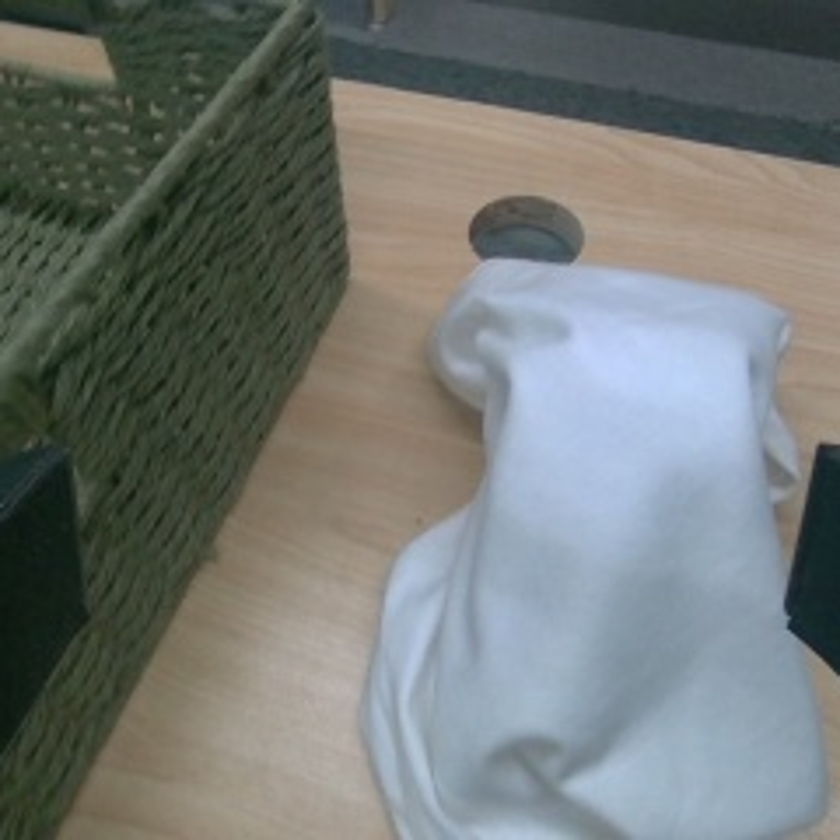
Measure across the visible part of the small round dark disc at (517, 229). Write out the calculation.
Real size ≈ 4.9 cm
Opposite edges: (470, 229), (582, 229)
Size in the image = 582 - 470 = 112 px
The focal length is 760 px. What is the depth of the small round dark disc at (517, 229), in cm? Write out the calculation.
Depth = focal length * real size / size in the image = 760 * 4.9 / 112 = 33.3 cm
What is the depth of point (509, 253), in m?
0.33
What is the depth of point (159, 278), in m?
0.19
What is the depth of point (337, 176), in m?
0.28
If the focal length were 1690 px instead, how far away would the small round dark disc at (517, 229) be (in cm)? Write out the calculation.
Depth = focal length * real size / size in the image = 1690 * 4.9 / 112 = 73.9 cm
